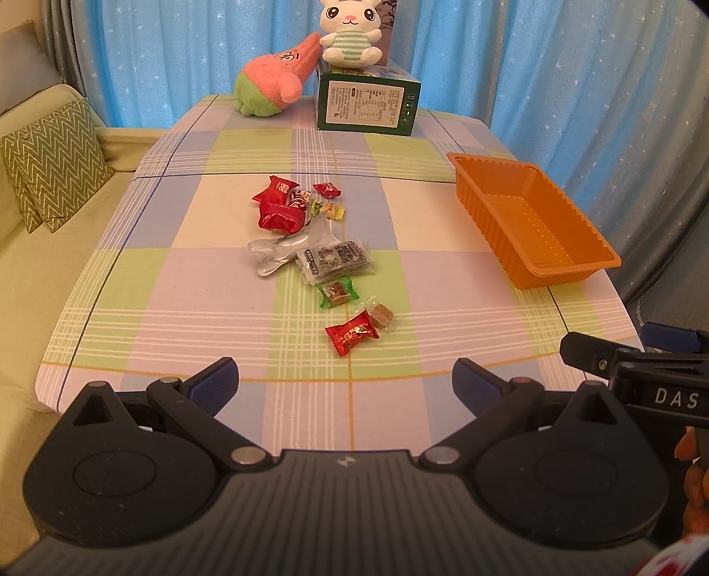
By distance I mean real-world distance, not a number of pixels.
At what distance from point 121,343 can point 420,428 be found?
308 millimetres

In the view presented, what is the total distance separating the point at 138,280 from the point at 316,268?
0.216 metres

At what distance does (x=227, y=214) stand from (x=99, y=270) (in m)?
0.194

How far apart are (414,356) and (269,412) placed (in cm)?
15.0

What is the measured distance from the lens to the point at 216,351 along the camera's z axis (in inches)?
11.75

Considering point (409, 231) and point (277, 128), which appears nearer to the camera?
point (409, 231)

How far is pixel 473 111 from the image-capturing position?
2.767 feet

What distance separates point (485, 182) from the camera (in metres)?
0.525

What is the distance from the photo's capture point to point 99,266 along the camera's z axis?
1.121ft

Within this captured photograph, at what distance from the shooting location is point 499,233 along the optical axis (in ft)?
1.316

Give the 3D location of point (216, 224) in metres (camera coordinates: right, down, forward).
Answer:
(-0.170, -0.074, 0.413)

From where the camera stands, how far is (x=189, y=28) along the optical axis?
77.1 cm

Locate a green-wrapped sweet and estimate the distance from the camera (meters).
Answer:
(336, 292), 0.345 meters

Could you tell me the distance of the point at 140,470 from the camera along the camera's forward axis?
4.8 centimetres

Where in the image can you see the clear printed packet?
(334, 261)

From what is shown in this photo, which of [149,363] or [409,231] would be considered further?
[409,231]

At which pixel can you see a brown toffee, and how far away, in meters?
[380,316], 0.334 meters

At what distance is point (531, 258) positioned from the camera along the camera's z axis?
1.452 ft

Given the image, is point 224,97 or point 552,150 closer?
point 224,97

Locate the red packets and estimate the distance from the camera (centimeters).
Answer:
(279, 209), 39.5 centimeters

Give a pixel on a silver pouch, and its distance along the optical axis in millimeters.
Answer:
[283,247], 366 millimeters

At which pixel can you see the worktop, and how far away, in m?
[199,284], 0.348 m

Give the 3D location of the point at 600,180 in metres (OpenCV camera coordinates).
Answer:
(0.919, -0.361, 0.893)
